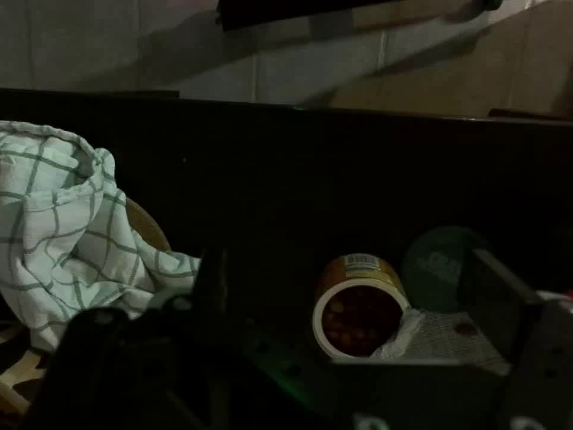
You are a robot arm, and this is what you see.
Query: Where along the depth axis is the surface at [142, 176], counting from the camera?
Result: 43.2 centimetres.
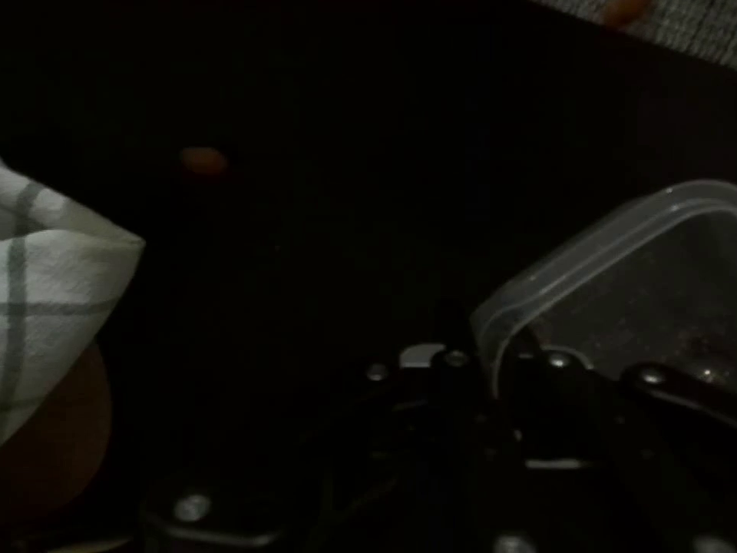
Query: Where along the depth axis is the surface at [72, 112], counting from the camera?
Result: 21.1 centimetres.
